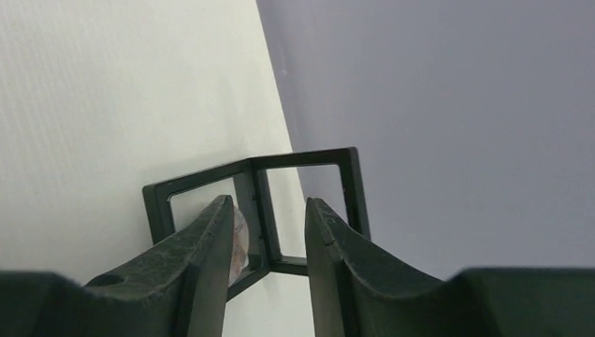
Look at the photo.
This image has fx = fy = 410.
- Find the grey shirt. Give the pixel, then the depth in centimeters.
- This photo doesn't show any grey shirt.
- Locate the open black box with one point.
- 257,182
